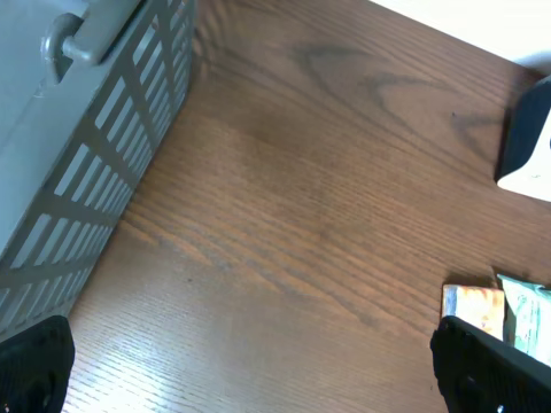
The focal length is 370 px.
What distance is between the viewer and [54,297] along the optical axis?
24.4cm

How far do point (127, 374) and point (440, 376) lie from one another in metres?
0.333

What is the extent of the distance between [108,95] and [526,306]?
0.424 m

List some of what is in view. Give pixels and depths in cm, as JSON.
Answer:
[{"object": "orange packet", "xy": [473, 312], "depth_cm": 38.0}, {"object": "table", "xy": [260, 230], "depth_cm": 38.6}]

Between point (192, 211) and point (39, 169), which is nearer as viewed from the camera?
point (39, 169)

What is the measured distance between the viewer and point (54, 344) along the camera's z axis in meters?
0.087

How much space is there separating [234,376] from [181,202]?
181 mm

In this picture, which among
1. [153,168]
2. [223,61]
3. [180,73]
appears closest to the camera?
[180,73]

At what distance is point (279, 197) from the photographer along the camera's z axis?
394 mm

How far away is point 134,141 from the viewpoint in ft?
0.817

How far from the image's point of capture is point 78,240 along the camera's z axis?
23.1 centimetres

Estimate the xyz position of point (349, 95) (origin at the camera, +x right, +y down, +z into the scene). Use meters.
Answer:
(0.082, -0.124, 0.424)

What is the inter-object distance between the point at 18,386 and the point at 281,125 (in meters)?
0.359

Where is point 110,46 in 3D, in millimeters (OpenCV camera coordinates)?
(-65, -64, 143)

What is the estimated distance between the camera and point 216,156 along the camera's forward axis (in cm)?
38.9

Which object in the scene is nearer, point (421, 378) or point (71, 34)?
point (71, 34)

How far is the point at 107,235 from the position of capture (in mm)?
318

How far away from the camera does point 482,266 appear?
1.379 feet
